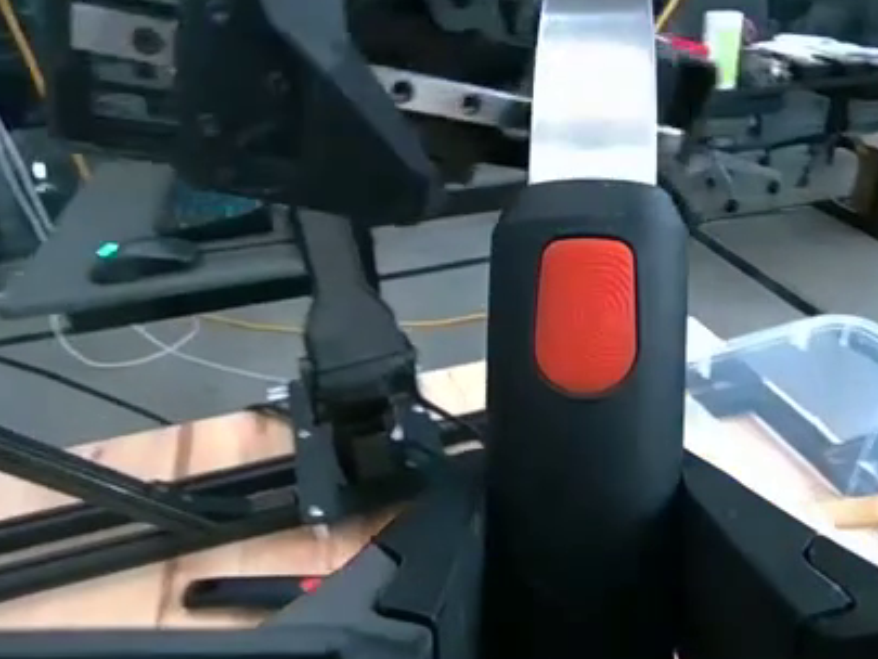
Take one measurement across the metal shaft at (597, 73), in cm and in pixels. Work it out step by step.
True size ~ 1.8 cm
Endpoints: (534, 73), (655, 73)
Apparent size = 655 - 534 = 121 px
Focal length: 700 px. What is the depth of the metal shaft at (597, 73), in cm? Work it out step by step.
Distance = focal length * true size / apparent size = 700 * 1.8 / 121 = 10.4 cm
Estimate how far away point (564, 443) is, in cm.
8.8
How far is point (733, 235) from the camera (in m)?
3.186
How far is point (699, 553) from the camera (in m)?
0.081
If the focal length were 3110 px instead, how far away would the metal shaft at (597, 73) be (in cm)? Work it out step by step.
Distance = focal length * true size / apparent size = 3110 * 1.8 / 121 = 46.3 cm
